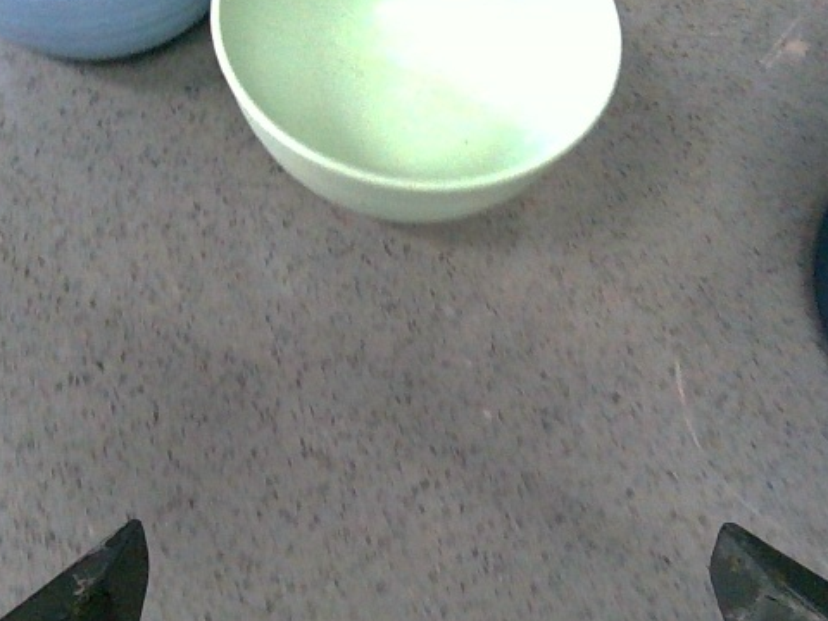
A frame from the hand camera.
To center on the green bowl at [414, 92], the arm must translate right.
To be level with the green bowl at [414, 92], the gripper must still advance 22.6 cm.
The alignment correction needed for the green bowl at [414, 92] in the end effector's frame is 1.4 cm to the right and 3.4 cm up.
